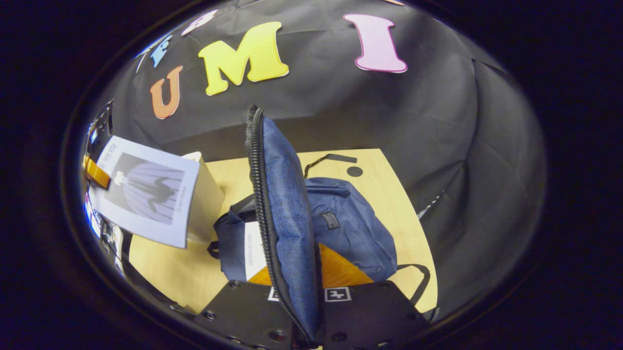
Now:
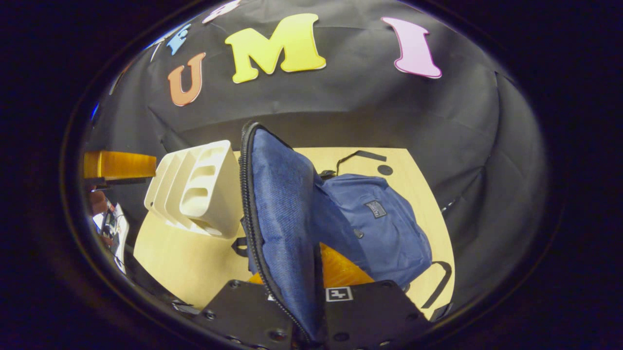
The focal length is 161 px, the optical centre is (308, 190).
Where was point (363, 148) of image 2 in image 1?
[333, 152]
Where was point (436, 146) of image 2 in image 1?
[410, 143]
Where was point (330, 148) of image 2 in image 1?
[300, 153]
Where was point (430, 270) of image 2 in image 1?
[401, 275]
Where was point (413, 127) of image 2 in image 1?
[383, 125]
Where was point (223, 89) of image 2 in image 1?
[198, 102]
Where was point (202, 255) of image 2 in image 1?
[183, 260]
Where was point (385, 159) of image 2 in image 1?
[356, 161]
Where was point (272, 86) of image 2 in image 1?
[241, 97]
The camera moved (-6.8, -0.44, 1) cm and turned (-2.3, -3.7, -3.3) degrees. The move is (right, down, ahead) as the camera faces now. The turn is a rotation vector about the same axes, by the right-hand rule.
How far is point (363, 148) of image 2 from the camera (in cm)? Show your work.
Match in image 1: (333, 152)
Lens distortion: too large to triangulate
Depth: about 58.3 cm
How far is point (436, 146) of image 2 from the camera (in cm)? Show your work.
Match in image 1: (410, 143)
Lens distortion: too large to triangulate
Depth: about 47.0 cm
